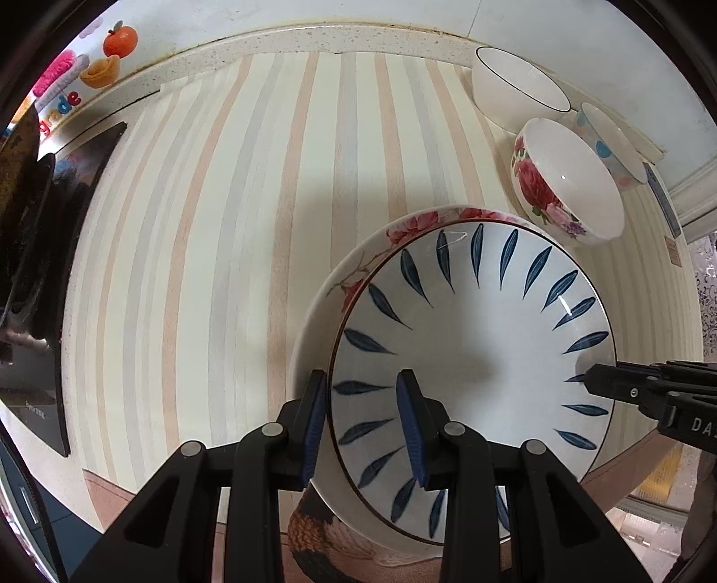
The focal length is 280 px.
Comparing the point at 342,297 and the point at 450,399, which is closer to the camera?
the point at 342,297

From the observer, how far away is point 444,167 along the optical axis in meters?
0.19

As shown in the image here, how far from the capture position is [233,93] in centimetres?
20.2

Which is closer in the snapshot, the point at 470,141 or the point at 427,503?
the point at 427,503

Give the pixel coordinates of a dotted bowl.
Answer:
(614,148)

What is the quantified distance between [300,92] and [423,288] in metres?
0.23

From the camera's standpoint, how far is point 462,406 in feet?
0.48

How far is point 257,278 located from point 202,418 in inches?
3.88

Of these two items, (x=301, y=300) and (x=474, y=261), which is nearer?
(x=474, y=261)

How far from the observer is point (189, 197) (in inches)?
6.86

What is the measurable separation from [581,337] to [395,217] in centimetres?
15.0

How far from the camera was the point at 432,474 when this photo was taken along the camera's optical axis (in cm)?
6.4

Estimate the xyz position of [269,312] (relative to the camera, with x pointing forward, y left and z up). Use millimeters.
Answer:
(161, 56, -6)

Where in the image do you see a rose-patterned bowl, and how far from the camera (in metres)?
(569,180), 0.190 metres

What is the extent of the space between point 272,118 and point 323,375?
0.22 meters

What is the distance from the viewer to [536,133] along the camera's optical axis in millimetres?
157

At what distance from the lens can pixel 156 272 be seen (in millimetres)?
161

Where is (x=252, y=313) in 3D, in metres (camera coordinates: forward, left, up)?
(0.160, 0.066, -0.006)

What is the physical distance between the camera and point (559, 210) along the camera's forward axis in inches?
5.43
